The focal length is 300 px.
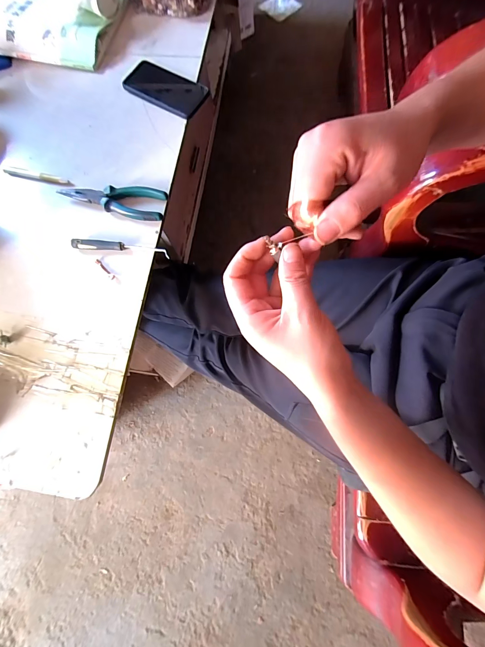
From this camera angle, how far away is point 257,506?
2.571 feet

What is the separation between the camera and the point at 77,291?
0.48 m

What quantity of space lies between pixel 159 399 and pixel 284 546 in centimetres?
49.0

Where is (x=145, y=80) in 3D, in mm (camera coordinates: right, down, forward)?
(-181, -450, 565)

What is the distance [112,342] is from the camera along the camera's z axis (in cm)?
45.5

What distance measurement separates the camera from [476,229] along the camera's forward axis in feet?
2.48

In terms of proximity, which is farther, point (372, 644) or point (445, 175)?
point (372, 644)

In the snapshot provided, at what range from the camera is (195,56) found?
0.58 meters

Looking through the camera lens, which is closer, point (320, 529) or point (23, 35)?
point (23, 35)

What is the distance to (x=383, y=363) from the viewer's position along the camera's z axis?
410 mm

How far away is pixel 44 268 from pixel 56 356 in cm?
14.5

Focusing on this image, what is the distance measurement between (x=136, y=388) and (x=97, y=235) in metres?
0.49

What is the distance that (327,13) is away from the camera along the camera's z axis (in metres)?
1.19

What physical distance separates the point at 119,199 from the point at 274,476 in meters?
0.73

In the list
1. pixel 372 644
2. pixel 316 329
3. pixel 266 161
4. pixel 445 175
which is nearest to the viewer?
pixel 316 329

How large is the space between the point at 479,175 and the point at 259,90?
994mm

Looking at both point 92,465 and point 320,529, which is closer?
point 92,465

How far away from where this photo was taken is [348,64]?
0.92 meters

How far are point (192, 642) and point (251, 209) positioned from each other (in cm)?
115.1

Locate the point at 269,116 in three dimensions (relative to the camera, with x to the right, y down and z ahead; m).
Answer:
(0.098, -0.750, 1.103)

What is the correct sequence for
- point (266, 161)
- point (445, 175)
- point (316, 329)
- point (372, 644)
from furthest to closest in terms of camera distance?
1. point (266, 161)
2. point (372, 644)
3. point (445, 175)
4. point (316, 329)

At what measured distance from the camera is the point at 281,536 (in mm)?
769

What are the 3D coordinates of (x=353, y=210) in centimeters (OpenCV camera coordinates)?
(7.0, -7.1, 19.2)
